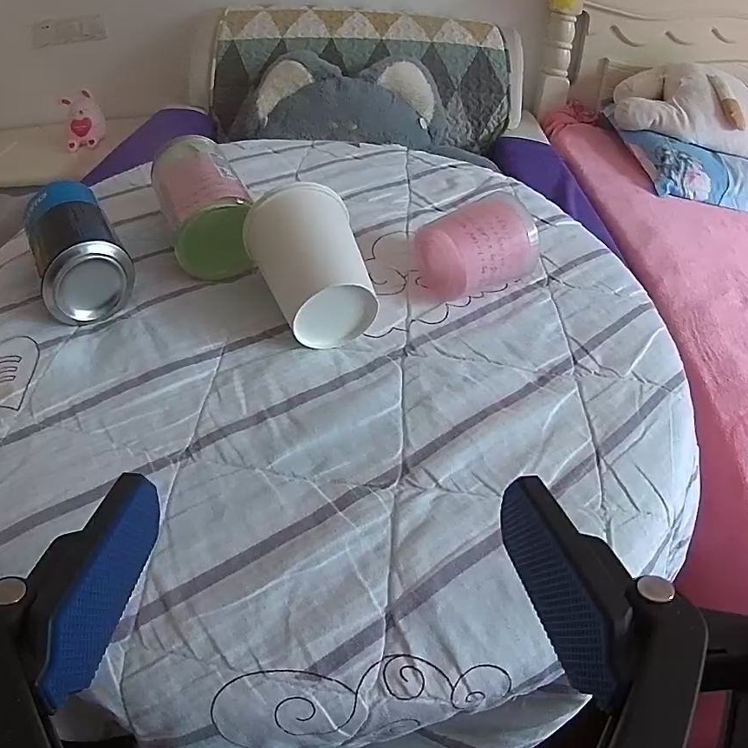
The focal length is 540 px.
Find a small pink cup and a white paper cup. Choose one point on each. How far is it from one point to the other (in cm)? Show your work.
Small pink cup: pixel (484, 245), depth ≈ 32.9 cm
White paper cup: pixel (301, 241), depth ≈ 31.4 cm
Difference across the image ≈ 11.6 cm
Depth difference = 32.9 - 31.4 = 1.5 cm
Straight-line distance = √(difference across the image² + depth difference²) = √(11.6² + 1.5²) = 11.7 cm
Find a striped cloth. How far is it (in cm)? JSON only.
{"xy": [329, 597], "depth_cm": 20.5}
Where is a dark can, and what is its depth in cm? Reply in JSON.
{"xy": [84, 269], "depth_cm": 30.9}
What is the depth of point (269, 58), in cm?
105.1
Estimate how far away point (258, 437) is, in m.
0.27
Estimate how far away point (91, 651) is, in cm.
7.3
